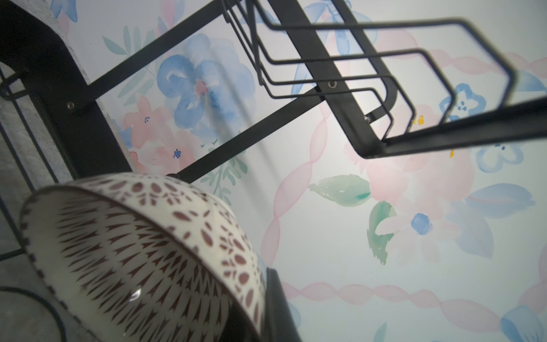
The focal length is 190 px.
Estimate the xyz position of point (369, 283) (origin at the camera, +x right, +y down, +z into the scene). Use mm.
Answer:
(168, 160, 289)

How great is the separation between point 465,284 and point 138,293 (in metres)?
0.424

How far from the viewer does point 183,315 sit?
4.70 inches

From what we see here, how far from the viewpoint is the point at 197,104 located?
288 mm

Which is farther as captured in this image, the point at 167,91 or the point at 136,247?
the point at 167,91

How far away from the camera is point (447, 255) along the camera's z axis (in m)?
0.284

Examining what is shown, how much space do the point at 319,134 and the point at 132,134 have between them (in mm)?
285

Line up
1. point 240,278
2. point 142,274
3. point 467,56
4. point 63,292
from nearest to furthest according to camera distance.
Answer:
point 240,278 < point 63,292 < point 142,274 < point 467,56

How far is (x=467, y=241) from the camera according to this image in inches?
11.11

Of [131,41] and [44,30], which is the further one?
[131,41]

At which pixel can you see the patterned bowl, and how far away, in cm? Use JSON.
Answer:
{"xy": [142, 251], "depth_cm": 12.4}

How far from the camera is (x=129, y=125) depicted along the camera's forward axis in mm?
293

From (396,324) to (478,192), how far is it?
0.721ft

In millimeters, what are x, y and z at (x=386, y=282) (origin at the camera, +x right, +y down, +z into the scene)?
(193, 158, 289)

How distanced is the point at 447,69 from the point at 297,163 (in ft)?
0.822

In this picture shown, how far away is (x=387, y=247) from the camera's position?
11.31 inches

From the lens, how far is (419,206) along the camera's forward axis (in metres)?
0.284

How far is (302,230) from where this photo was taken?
29.1cm
